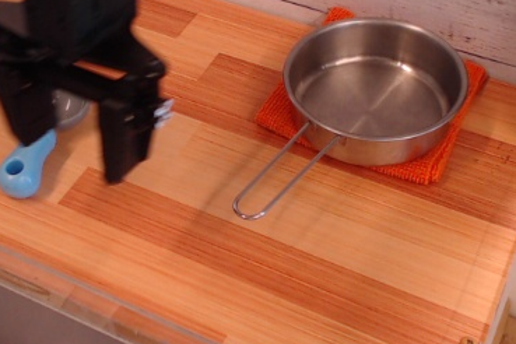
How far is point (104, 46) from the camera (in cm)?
36.5
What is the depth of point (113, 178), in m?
0.389
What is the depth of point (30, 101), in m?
0.410
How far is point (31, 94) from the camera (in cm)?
40.9
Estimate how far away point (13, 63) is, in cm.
39.0
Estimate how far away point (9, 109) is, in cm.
40.4
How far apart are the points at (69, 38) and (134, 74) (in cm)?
3.2
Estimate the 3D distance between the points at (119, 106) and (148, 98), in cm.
1.3
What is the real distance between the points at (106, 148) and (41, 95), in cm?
5.8
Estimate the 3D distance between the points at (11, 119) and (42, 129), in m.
0.021
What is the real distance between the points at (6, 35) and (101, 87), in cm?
5.7
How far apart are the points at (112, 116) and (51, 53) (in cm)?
3.8
